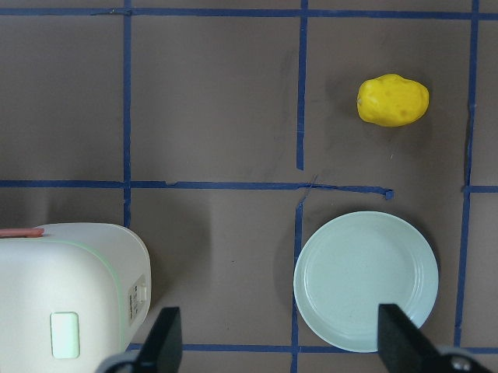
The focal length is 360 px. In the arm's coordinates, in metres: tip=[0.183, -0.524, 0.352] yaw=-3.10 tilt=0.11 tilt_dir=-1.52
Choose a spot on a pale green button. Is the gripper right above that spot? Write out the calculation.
Pale green button: at (64, 325)
Where the gripper would land: (260, 225)
Error right in the image ≈ -0.186 m
Error up in the image ≈ -0.067 m
Image right, in the arm's axes = (cos(yaw), sin(yaw)) = (cos(-3.10), sin(-3.10)) = (-0.999, -0.042)
Image up, in the arm's axes = (-sin(yaw), cos(yaw)) = (0.042, -0.999)
Move = error right × image right + error up × image up = -0.186 × (-0.999, -0.042) + (-0.067) × (0.042, -0.999) = (0.183, 0.075) m
Goal = tip + move = (0.183, -0.524) + (0.183, 0.075) = (0.366, -0.449) m
Length of the move = √(0.183² + 0.075²) = 0.198 m
Lined up (within 0.02 m)? 0.198 ≥ 0.02, so no
